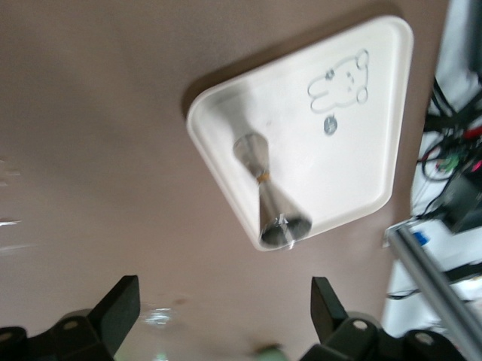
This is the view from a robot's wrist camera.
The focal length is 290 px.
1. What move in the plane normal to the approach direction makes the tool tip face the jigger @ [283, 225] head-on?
0.043m right and 0.021m up
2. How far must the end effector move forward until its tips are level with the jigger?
~0.078m
